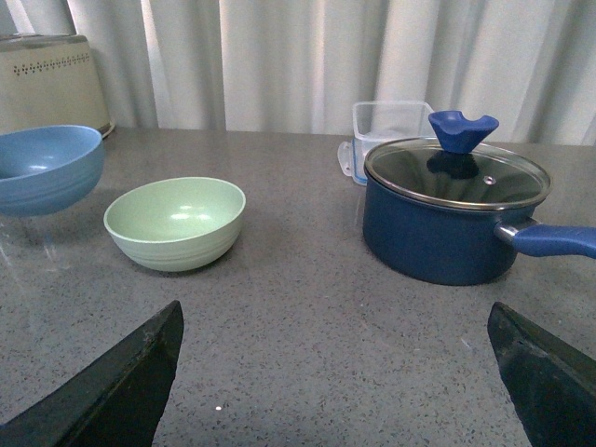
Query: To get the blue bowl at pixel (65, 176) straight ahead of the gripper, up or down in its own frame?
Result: Down
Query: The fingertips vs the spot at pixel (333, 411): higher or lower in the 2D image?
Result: Higher
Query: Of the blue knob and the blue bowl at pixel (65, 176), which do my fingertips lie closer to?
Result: The blue knob
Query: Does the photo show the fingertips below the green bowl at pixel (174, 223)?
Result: Yes
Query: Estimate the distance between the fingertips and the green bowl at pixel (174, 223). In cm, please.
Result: Approx. 35.5 centimeters
